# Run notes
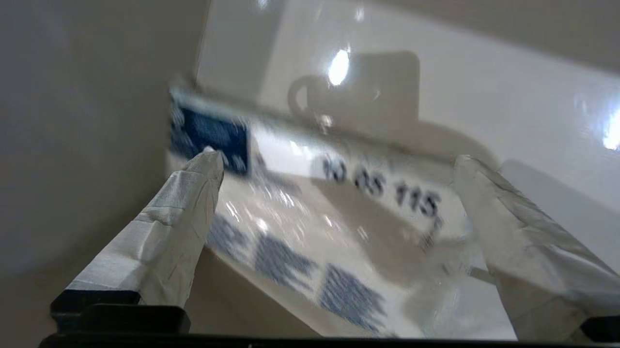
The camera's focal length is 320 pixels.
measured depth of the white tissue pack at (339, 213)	20.7 centimeters
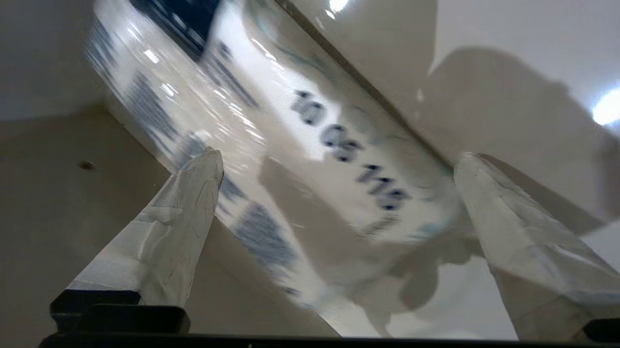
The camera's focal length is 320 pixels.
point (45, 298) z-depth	14.3 centimeters
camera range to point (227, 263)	21.2 centimeters
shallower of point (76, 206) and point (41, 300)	point (41, 300)
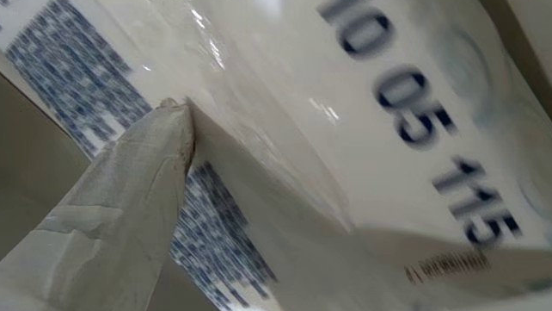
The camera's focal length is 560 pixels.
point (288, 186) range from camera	12.8 centimeters
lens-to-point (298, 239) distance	13.5 centimeters
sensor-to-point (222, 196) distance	13.8 centimeters
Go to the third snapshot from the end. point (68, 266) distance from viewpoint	21.0 centimeters
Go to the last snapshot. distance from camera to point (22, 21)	13.8 centimeters
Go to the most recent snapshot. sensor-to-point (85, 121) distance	14.6 centimeters
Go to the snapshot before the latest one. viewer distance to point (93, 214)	18.3 centimeters
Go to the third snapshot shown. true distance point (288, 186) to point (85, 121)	5.5 centimeters
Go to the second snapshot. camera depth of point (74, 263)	16.0 centimeters
